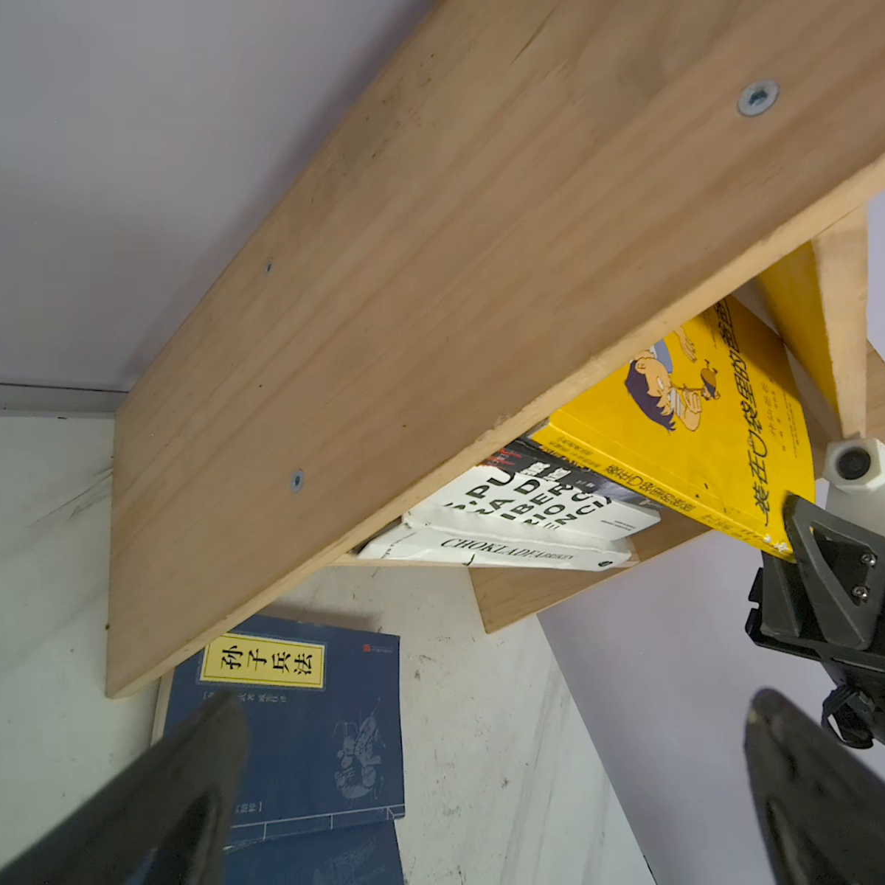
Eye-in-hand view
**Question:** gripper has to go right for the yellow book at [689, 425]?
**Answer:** yes

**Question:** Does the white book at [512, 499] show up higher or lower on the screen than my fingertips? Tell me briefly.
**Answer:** The white book at [512, 499] is higher in the photo.

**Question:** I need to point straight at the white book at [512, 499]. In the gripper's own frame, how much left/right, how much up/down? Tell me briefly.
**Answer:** Shift 0.7 cm to the right and 4.1 cm down.

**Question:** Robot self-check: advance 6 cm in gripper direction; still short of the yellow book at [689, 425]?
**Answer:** yes

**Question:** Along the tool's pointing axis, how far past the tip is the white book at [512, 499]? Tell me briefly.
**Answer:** Looks like 13.3 cm.

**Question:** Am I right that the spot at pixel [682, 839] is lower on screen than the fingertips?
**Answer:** Yes.

